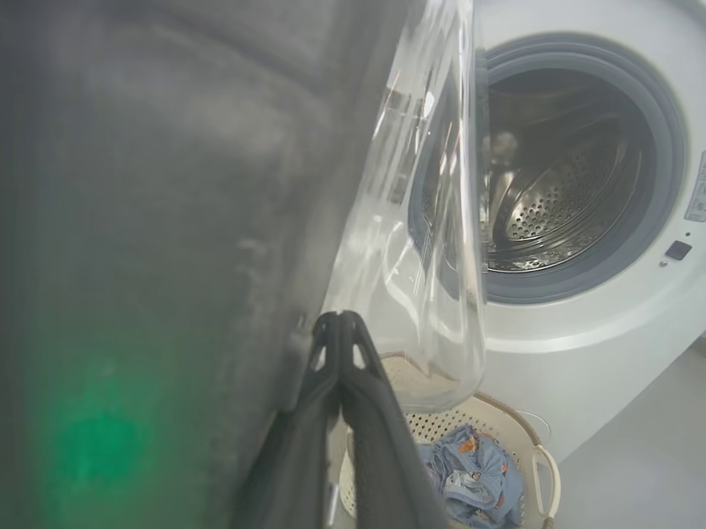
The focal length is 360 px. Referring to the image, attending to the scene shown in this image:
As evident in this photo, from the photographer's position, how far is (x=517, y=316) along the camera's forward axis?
1.755ft

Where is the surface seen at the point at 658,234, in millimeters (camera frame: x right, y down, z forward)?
(366, -36, 425)

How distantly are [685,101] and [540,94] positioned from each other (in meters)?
0.140

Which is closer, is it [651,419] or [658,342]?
[658,342]

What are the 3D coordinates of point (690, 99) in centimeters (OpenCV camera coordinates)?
(34.5, -16.8, 35.1)

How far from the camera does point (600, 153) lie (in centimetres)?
41.3

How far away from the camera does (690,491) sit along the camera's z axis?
2.256 ft

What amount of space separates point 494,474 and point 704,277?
357 millimetres

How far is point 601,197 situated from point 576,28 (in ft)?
0.646

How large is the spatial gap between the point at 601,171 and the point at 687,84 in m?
0.114

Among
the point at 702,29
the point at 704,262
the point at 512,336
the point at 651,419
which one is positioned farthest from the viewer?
the point at 651,419

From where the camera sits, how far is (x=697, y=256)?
1.389 feet

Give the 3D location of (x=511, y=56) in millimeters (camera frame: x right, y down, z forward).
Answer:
(169, -222, 377)

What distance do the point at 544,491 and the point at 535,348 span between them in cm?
19.0

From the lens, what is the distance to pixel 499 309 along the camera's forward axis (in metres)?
0.538

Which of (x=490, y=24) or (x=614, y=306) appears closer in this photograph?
(x=490, y=24)

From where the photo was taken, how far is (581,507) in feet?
1.995

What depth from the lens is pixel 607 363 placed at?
0.510 meters

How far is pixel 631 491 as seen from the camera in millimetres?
657

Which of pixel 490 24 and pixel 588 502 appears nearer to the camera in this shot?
pixel 490 24

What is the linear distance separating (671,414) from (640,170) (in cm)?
80.4

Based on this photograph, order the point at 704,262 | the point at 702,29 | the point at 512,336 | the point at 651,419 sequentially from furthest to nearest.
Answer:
1. the point at 651,419
2. the point at 512,336
3. the point at 704,262
4. the point at 702,29

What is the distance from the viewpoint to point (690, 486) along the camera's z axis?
2.282 ft
